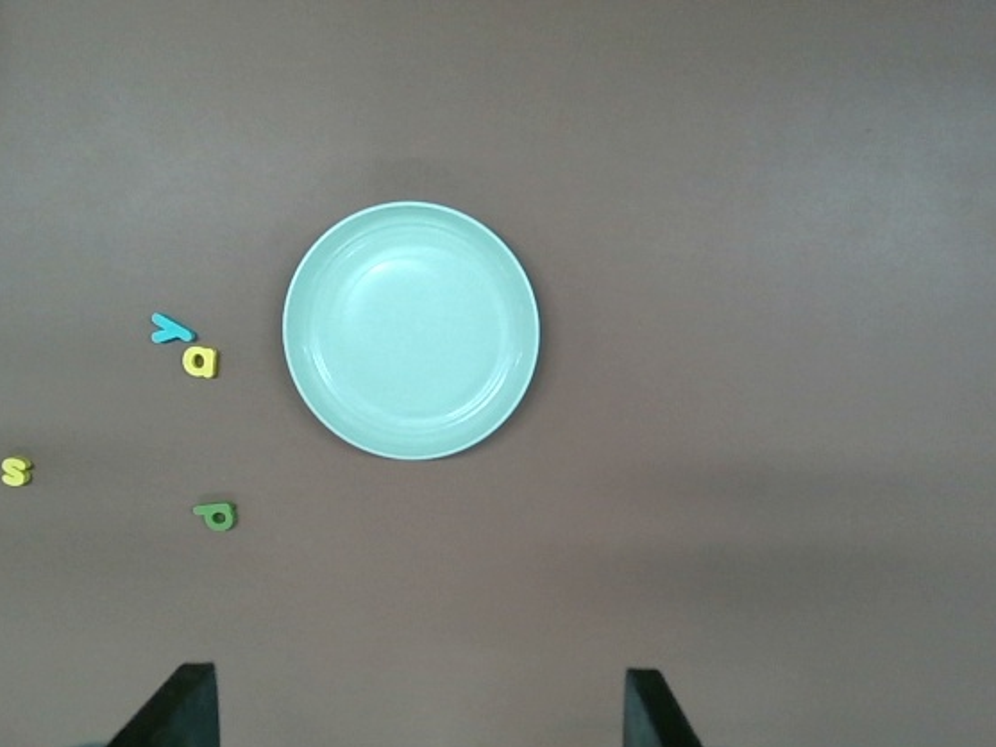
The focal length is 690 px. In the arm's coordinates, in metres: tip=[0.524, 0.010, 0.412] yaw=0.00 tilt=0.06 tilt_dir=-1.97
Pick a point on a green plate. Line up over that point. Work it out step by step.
Green plate: pixel (410, 329)
Where the gripper would land: (466, 419)
Error right in the picture ≈ -0.044 m
Error up in the picture ≈ 0.073 m
Picture right, in the arm's axes = (cos(yaw), sin(yaw)) = (cos(0.00), sin(0.00)) = (1.000, 0.000)
Picture up, in the arm's axes = (-sin(yaw), cos(yaw)) = (0.000, 1.000)
Move = error right · picture right + error up · picture up = -0.044 · (1.000, 0.000) + 0.073 · (0.000, 1.000) = (-0.044, 0.073) m
Target = tip + move = (0.524, 0.010) + (-0.044, 0.073) = (0.480, 0.083) m
Distance to move = √((-0.044)² + 0.073²) = 0.085 m
Lined up to begin with (within 0.02 m)? 0.085 ≥ 0.02, so no
